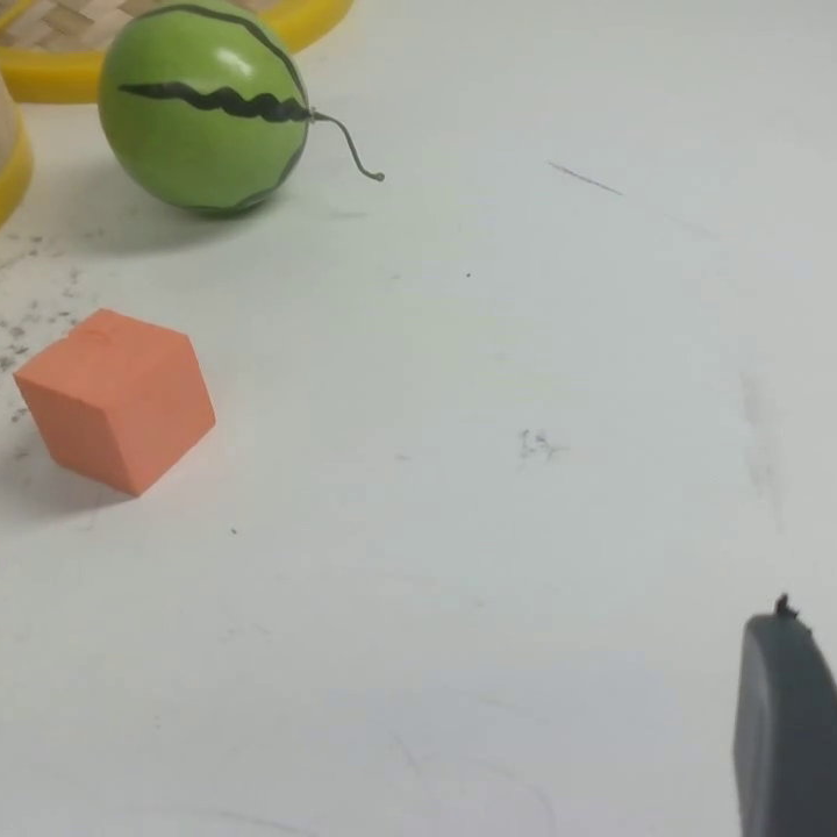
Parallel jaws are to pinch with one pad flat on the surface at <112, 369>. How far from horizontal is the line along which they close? 89°.
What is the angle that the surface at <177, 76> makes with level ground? 44°.
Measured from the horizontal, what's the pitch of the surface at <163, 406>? 90°.
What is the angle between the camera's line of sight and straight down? 48°.
